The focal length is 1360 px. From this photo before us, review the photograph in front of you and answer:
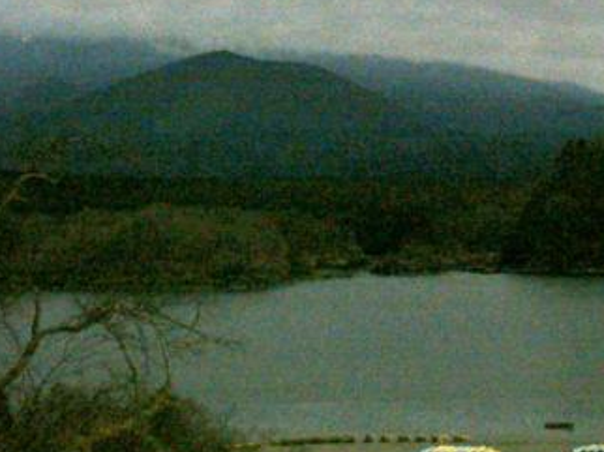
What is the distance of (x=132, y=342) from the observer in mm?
4003

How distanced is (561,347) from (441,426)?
42.3 ft

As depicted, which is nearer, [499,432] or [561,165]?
[499,432]

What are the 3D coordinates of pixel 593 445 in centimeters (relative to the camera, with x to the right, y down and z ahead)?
(568, 426, 2703)

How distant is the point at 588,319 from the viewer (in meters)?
49.7

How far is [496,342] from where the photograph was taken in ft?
145

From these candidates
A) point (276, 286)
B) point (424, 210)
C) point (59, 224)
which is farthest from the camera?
point (424, 210)

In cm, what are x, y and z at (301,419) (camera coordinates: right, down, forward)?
(-3, 431, 3082)

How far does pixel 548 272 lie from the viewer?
6785 centimetres

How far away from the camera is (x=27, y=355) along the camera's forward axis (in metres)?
3.80

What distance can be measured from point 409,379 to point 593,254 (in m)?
34.3

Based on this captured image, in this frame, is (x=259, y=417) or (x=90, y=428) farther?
(x=259, y=417)

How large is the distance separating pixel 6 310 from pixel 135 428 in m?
0.59

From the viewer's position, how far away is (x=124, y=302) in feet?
12.9

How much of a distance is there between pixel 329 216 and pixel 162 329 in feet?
230

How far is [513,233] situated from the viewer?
70768 millimetres

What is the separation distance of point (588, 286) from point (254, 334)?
81.4 ft

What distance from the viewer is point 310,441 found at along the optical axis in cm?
2752

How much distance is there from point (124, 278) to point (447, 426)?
63.8 ft

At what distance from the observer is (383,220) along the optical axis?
238 feet

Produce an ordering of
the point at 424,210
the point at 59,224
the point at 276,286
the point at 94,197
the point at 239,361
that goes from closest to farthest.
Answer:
the point at 59,224, the point at 239,361, the point at 94,197, the point at 276,286, the point at 424,210

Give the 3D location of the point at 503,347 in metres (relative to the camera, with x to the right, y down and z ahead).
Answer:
(6.30, 3.80, 43.15)

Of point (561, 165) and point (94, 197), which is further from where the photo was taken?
point (561, 165)
